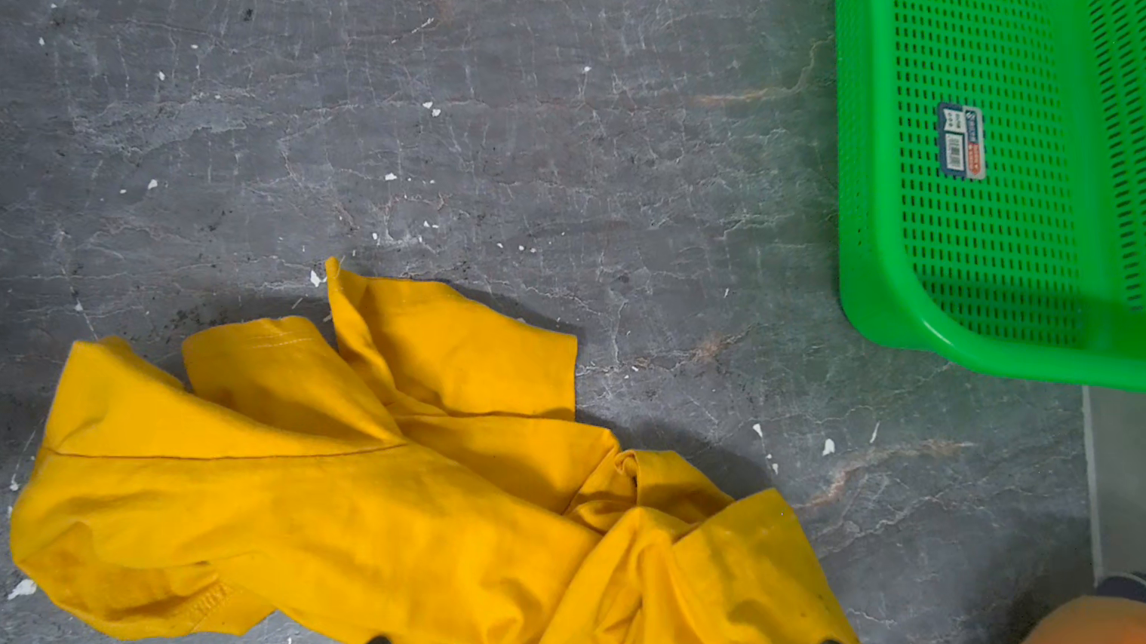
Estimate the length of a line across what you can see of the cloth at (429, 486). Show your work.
Actual size: about 36.5 cm
Opposite edges: (49, 415), (816, 559)
Apparent size = sqrt((816 - 49)^2 + (559 - 415)^2) = 780 px
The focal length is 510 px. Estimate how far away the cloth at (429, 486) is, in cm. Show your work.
Distance from the camera = focal length * actual size / apparent size = 510 * 36.5 / 780 = 23.9 cm
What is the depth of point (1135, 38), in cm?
36.7
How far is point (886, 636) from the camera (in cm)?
30.8
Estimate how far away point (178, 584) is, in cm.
24.2
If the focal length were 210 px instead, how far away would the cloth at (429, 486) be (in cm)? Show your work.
Distance from the camera = focal length * actual size / apparent size = 210 * 36.5 / 780 = 9.8 cm
